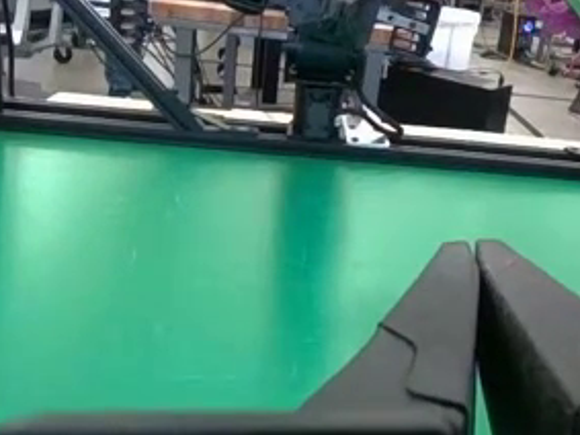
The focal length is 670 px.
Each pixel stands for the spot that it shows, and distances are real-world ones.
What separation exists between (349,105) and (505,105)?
6.611 feet

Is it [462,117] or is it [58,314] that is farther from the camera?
[462,117]

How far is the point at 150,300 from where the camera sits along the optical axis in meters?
0.461

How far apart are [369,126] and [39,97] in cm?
38.7

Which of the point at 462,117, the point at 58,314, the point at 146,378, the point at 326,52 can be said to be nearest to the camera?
the point at 146,378

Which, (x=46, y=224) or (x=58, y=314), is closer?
(x=58, y=314)

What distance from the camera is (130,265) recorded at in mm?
503

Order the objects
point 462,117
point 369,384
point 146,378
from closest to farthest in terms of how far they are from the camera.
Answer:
1. point 369,384
2. point 146,378
3. point 462,117

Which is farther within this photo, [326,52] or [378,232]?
[326,52]

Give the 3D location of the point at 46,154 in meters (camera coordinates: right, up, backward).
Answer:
(-0.233, 0.063, -0.690)

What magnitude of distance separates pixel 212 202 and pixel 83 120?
9.15 inches

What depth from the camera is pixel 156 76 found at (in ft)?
2.408

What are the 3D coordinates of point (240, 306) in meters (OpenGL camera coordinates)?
(-0.030, -0.058, -0.458)

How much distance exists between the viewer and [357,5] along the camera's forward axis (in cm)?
52.8

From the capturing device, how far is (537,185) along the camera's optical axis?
2.335 feet

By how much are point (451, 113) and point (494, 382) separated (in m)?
2.608

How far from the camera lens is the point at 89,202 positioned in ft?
1.952

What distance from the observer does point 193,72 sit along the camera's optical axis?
6.783 ft

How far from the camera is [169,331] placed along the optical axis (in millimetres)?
430

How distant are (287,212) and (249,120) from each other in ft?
0.782

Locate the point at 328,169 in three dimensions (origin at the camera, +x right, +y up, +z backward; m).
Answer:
(0.043, 0.052, -0.711)

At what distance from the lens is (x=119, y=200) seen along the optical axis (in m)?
0.604

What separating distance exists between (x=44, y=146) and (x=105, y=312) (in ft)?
1.075
